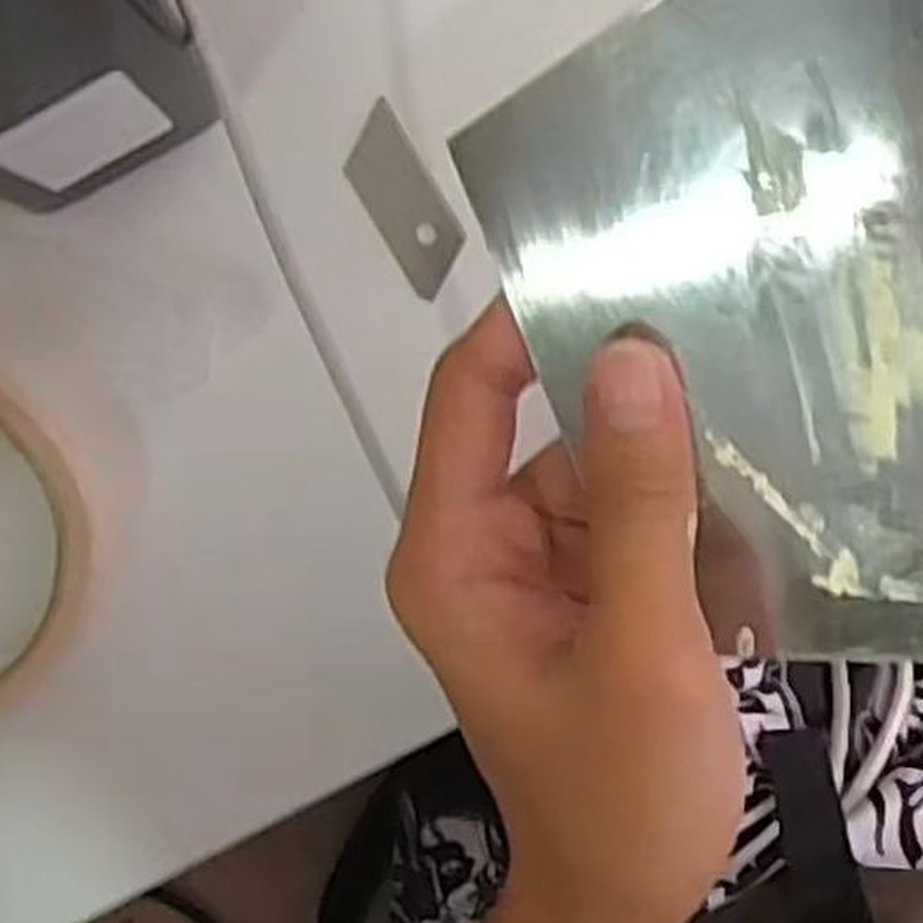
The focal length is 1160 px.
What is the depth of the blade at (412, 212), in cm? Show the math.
Edge pixels: (379, 97), (430, 302)
True size: about 5.2 cm
Apparent size = sqrt((430 - 379)^2 + (302 - 97)^2) = 211 px
Depth = focal length * true size / apparent size = 1160 * 5.2 / 211 = 28.6 cm
